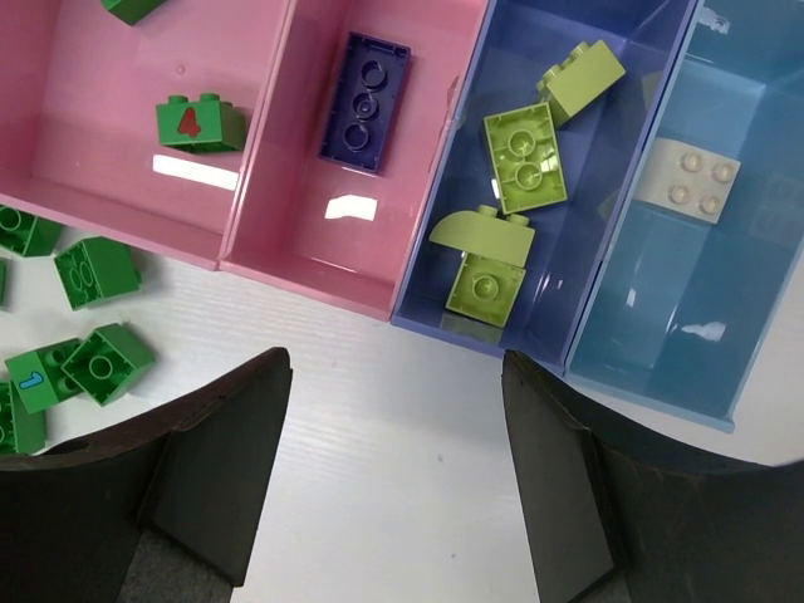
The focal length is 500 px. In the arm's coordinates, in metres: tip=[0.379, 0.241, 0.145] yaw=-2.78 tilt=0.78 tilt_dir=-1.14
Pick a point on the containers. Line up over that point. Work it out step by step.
Containers: at (303, 283)
Where the gripper would land: (408, 332)
Error right in the picture ≈ -0.044 m
Error up in the picture ≈ 0.019 m
Picture right, in the arm's axes = (cos(yaw), sin(yaw)) = (cos(-2.78), sin(-2.78)) = (-0.935, -0.354)
Picture up, in the arm's axes = (-sin(yaw), cos(yaw)) = (0.354, -0.935)
Move = error right * picture right + error up * picture up = -0.044 * (-0.935, -0.354) + 0.019 * (0.354, -0.935) = (0.048, -0.002) m
Target = tip + move = (0.379, 0.241) + (0.048, -0.002) = (0.427, 0.239) m
Distance to move = sqrt(0.048^2 + (-0.002)^2) = 0.048 m
Lined up before moving (within 0.02 m)? 0.048 >= 0.02, so no
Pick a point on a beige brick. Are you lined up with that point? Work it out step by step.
Beige brick: at (691, 182)
Where the gripper would land: (408, 332)
Error right in the picture ≈ 0.133 m
Error up in the picture ≈ 0.066 m
Picture right, in the arm's axes = (cos(yaw), sin(yaw)) = (cos(-2.78), sin(-2.78)) = (-0.935, -0.354)
Picture up, in the arm's axes = (-sin(yaw), cos(yaw)) = (0.354, -0.935)
Move = error right * picture right + error up * picture up = 0.133 * (-0.935, -0.354) + 0.066 * (0.354, -0.935) = (-0.101, -0.109) m
Target = tip + move = (0.379, 0.241) + (-0.101, -0.109) = (0.278, 0.132) m
Distance to move = sqrt((-0.101)^2 + (-0.109)^2) = 0.149 m
Lined up (within 0.02 m)? 0.149 >= 0.02, so no
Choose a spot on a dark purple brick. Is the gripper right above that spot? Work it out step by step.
Dark purple brick: at (366, 99)
Where the gripper would land: (408, 332)
Error right in the picture ≈ -0.026 m
Error up in the picture ≈ 0.108 m
Picture right, in the arm's axes = (cos(yaw), sin(yaw)) = (cos(-2.78), sin(-2.78)) = (-0.935, -0.354)
Picture up, in the arm's axes = (-sin(yaw), cos(yaw)) = (0.354, -0.935)
Move = error right * picture right + error up * picture up = -0.026 * (-0.935, -0.354) + 0.108 * (0.354, -0.935) = (0.063, -0.092) m
Target = tip + move = (0.379, 0.241) + (0.063, -0.092) = (0.442, 0.149) m
Distance to move = sqrt(0.063^2 + (-0.092)^2) = 0.112 m
Lined up (within 0.02 m)? 0.112 >= 0.02, so no
